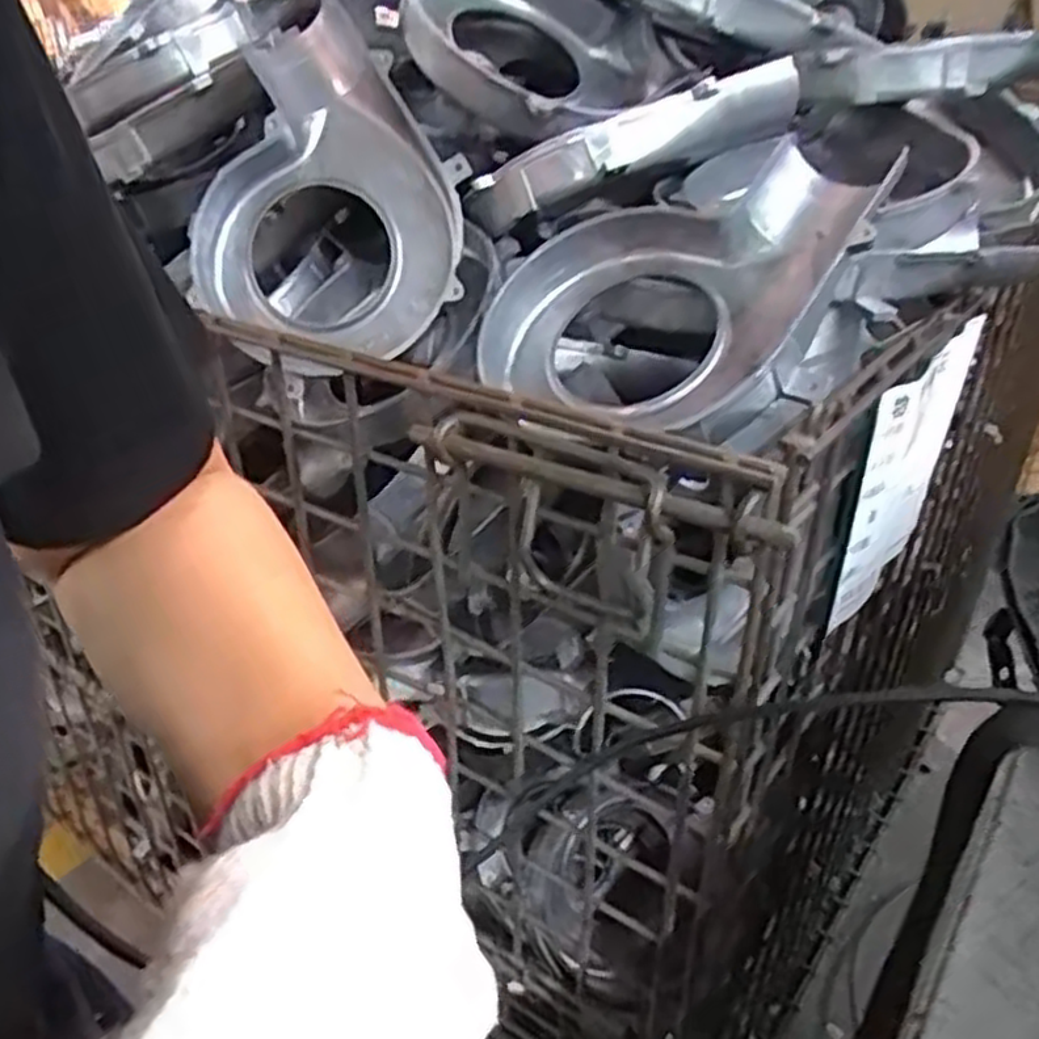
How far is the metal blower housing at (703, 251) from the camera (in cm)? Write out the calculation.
Endpoints: (480, 379), (904, 148)
Physical span ≈ 24.1 cm
Span in the image = √((904 - 480)² + (379 - 148)²) = 483 px
Focal length ≈ 910 px
Depth = focal length × physical span / span in the image = 910 × 24.1 / 483 = 45.4 cm
